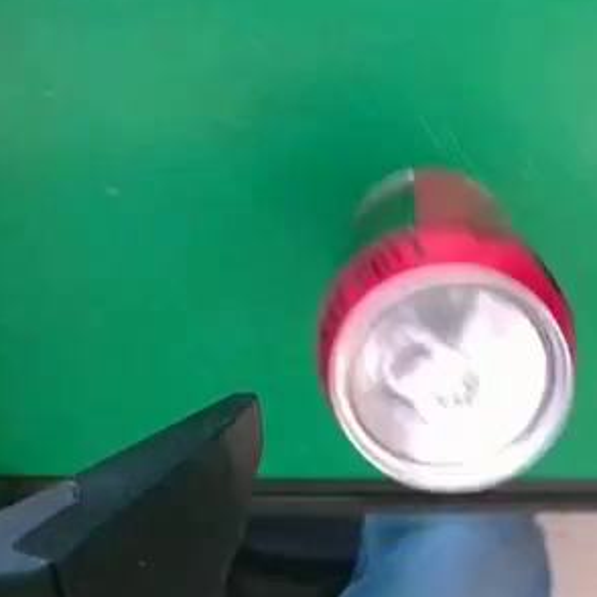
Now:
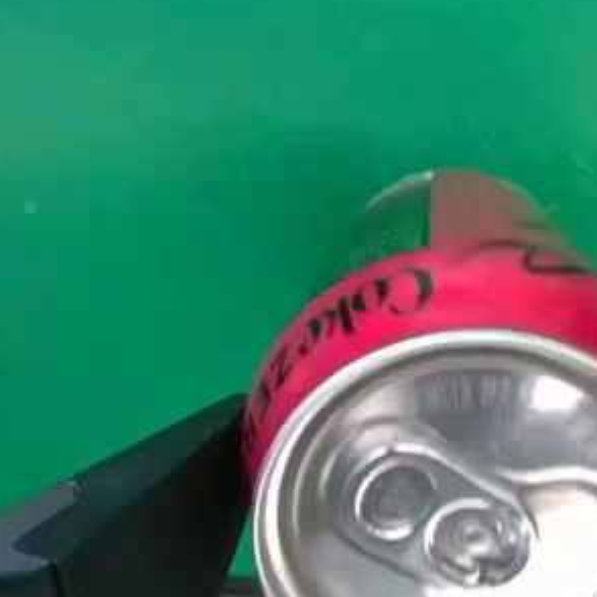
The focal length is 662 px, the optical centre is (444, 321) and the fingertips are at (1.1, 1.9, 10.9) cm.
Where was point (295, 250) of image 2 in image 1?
[304, 217]
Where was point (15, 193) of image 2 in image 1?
[87, 171]
